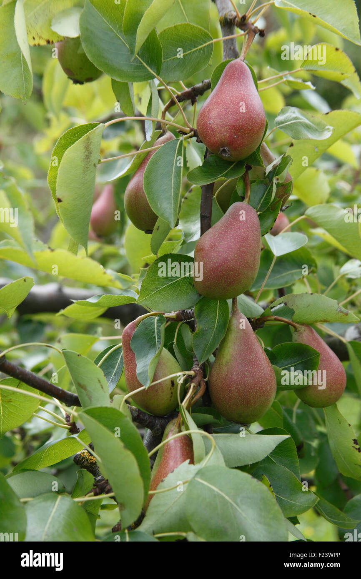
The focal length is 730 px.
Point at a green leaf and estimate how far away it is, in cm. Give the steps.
Pixel: (75, 177)
Endpoints: (72, 238), (80, 125)
Apparent span = √((80 - 72)² + (238 - 125)²) = 113 px
Physical span ≈ 8.5 cm
Distance from the camera = focal length × physical span / apparent span = 730 × 8.5 / 113 = 54.9 cm
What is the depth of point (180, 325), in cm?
62.0
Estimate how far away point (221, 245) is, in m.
0.54
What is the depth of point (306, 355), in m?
0.61
